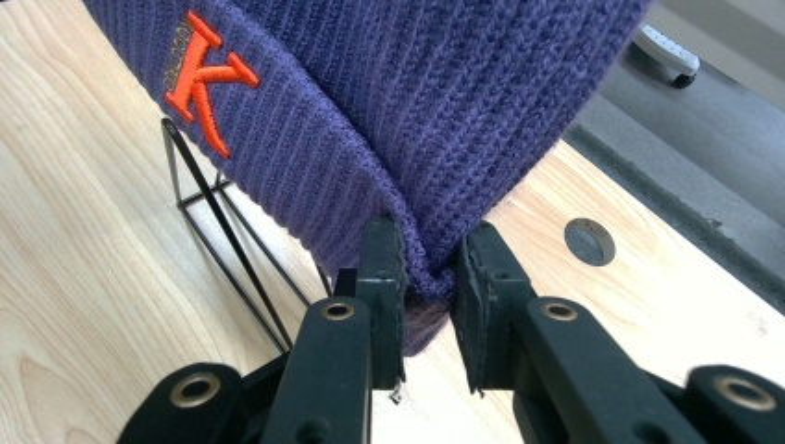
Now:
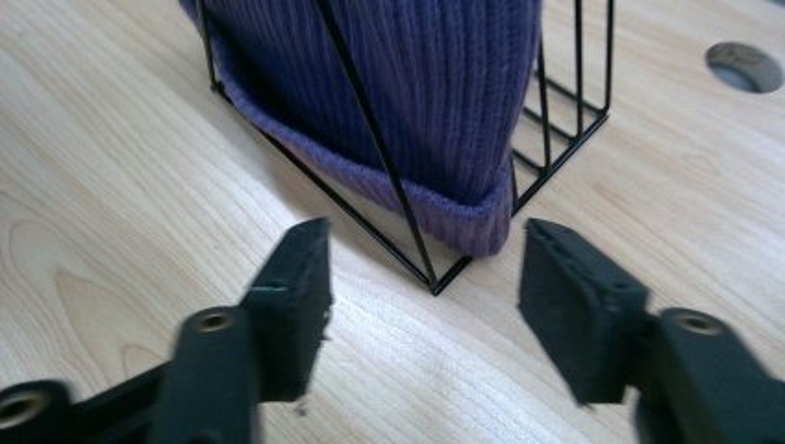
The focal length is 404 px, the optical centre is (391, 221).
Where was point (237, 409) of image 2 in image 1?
on the gripper
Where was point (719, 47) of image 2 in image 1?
[577, 220]
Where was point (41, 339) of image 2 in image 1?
out of view
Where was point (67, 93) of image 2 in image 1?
[53, 191]
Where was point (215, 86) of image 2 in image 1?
[180, 204]
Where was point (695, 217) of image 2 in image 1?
hidden
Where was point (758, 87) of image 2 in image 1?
[594, 261]
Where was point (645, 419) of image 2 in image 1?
on the gripper
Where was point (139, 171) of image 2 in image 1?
[105, 273]
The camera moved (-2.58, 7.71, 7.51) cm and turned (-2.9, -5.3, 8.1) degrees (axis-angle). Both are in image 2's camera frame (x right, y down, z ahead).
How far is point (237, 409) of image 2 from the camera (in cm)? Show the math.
Same point in image 1: it moves with the camera, so can't triangulate
Estimated depth ≈ 5.0 cm
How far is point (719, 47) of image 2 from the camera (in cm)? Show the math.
Same point in image 1: (577, 220)
Lens distortion: small
Corrected for the turn = (577, 220) rotated by (2.9, 5.3, -8.1) degrees = (621, 169)
Parallax in y = 169 - 47 = 122 px
Pixels from centre = 169 - 221 = -52 px
Depth = (focal length · move down - pixels from centre · move ahead) / parallax = (404 · 7.71 - (-52) · 7.51) / 122 = (3114.84 - (-390.52)) / 122 = 3505.36 / 122 = 28.7 cm
